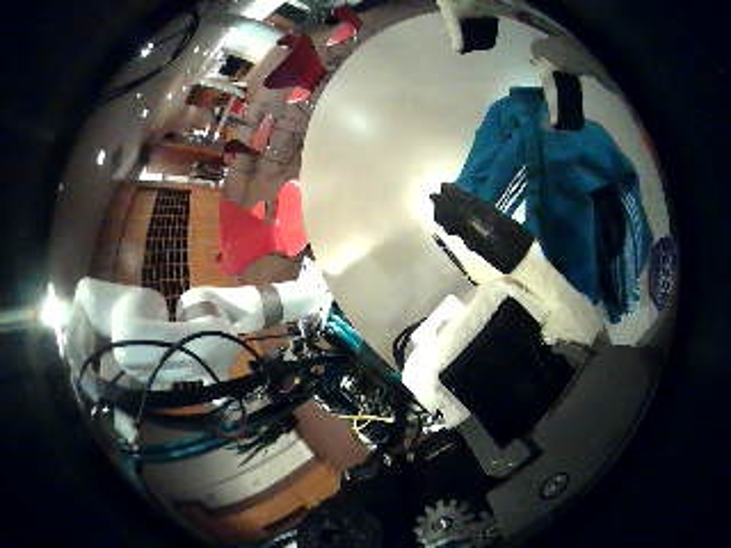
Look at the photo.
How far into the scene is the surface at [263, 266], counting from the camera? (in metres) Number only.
2.079
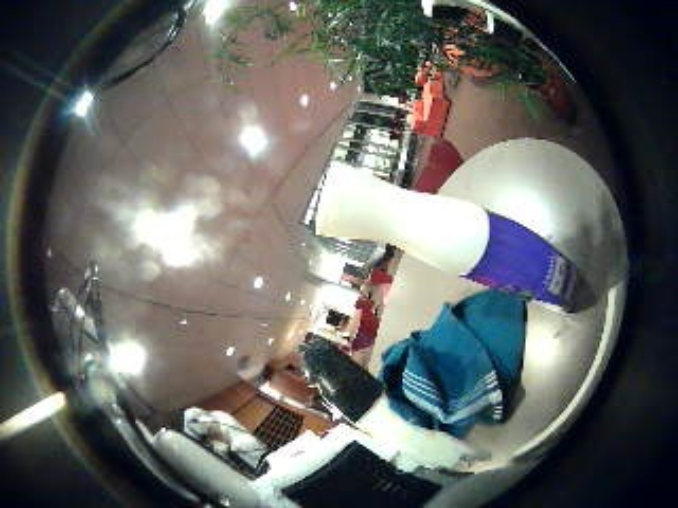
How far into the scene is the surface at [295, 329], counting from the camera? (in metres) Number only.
5.948
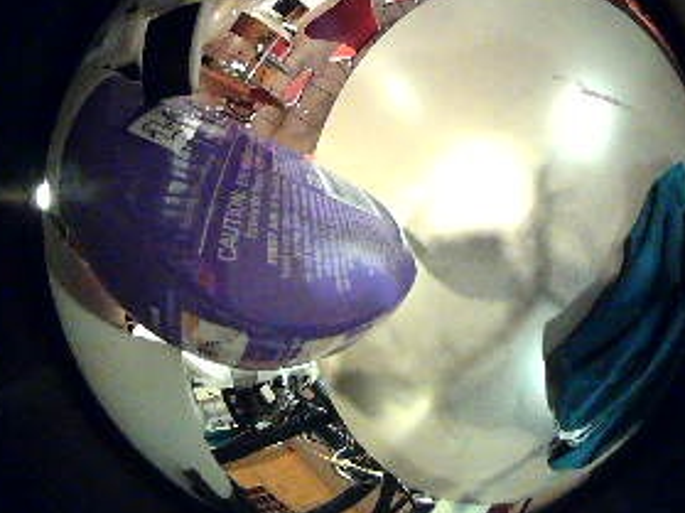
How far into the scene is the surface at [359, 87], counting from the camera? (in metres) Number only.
0.214
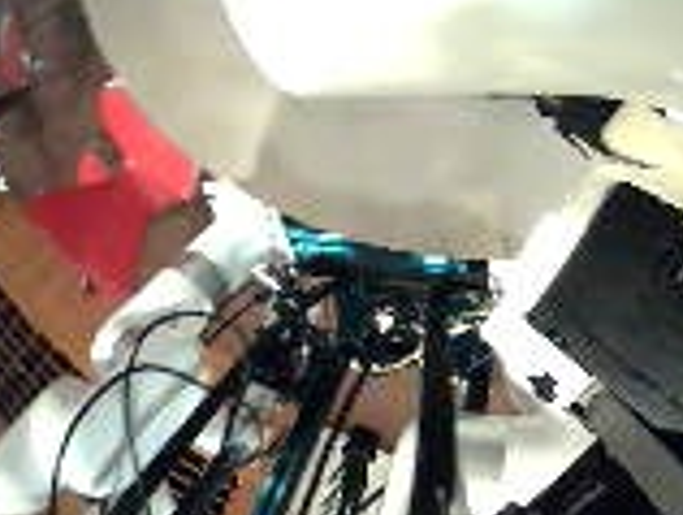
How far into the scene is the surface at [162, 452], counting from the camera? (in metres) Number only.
0.247
